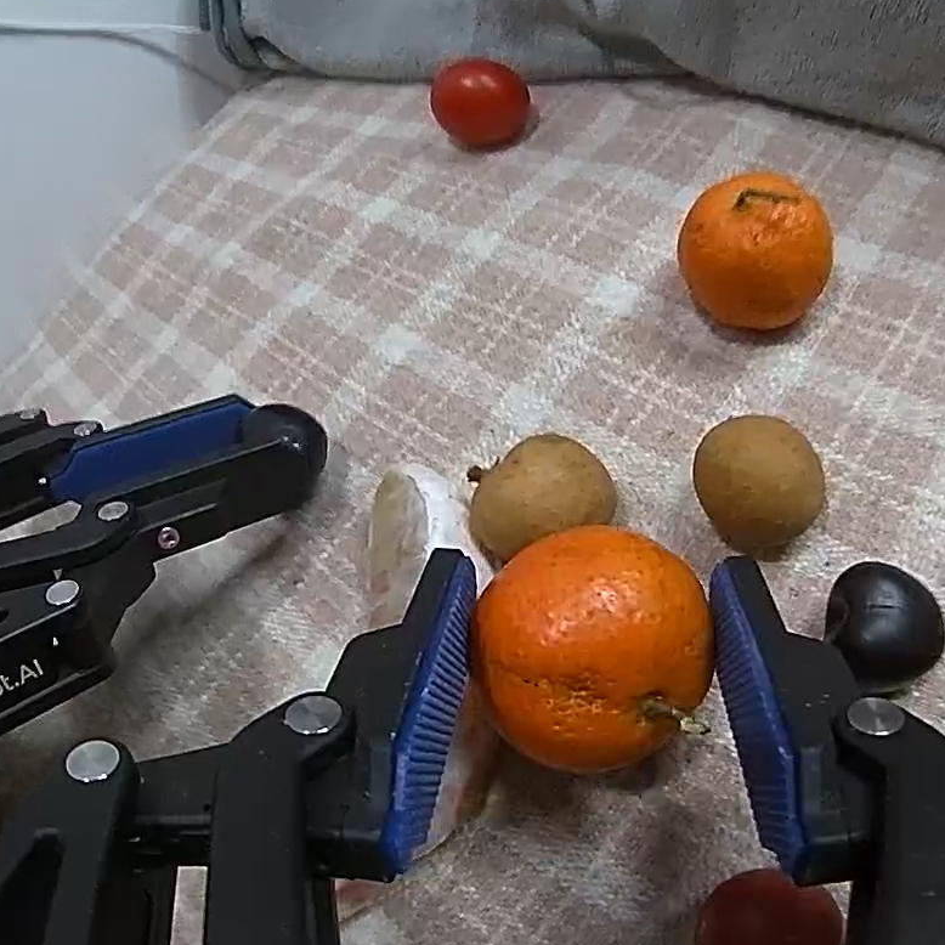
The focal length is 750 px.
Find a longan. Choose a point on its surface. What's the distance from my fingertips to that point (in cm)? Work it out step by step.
Where the fingertips would meet: at (588, 591), depth ≈ 12.9 cm
Longan: at (543, 493), depth ≈ 14.3 cm
Forward = object depth - fingertip depth = 14.3 - 12.9 = 1.4 cm
Right of the fingertips ≈ -0.9 cm
Down from the fingertips ≈ -1.6 cm
Total distance = sqrt(forward^2 + right^2 + down^2) = sqrt(1.4^2 + (-0.9)^2 + (-1.6)^2) = 2.3 cm
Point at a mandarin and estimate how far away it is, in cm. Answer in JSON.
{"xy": [592, 669], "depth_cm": 10.4}
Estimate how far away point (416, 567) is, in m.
0.144
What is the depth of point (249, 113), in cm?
32.1
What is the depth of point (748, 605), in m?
0.104
